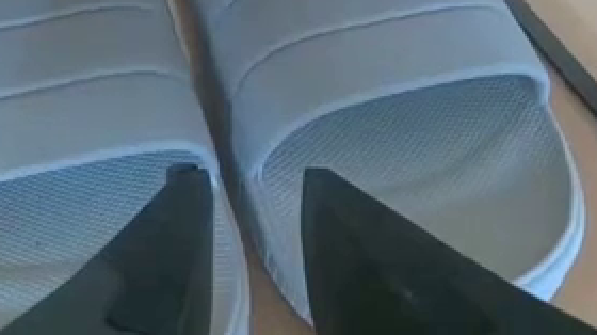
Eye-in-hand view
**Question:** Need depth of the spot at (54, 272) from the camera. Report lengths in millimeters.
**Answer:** 183

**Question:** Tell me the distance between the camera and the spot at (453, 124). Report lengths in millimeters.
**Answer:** 218

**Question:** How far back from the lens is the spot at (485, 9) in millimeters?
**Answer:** 212

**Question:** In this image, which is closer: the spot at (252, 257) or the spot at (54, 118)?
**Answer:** spot at (54, 118)

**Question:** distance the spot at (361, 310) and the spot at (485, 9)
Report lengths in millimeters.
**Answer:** 151

